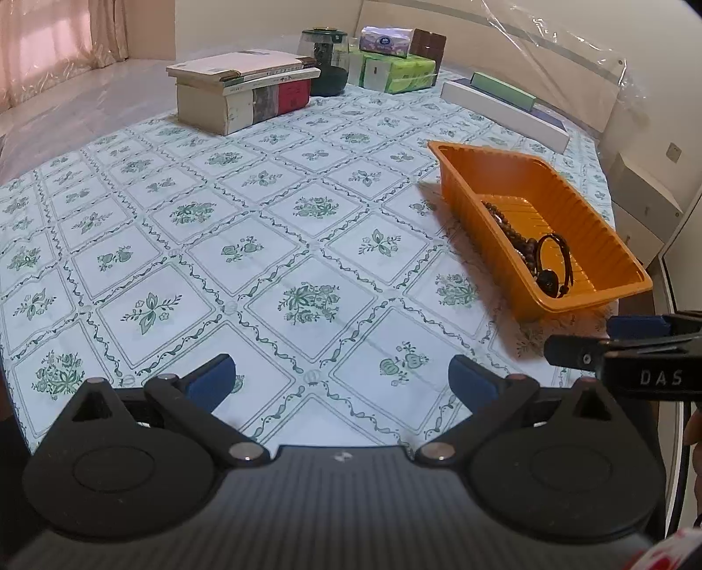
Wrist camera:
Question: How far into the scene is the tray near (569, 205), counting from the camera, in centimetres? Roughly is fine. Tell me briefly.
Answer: From the lens, the tray near (569, 205) is about 35 centimetres away.

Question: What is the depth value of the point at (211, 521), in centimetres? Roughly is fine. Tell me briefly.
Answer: In camera coordinates, the point at (211, 521) has a depth of 4 centimetres.

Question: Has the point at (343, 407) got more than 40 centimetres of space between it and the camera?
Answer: No

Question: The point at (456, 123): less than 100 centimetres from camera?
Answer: Yes

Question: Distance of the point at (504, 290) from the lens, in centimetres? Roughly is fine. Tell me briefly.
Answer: The distance between the lens and the point at (504, 290) is 28 centimetres.

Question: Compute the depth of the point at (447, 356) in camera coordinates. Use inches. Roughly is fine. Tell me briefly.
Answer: From the lens, the point at (447, 356) is about 9 inches away.

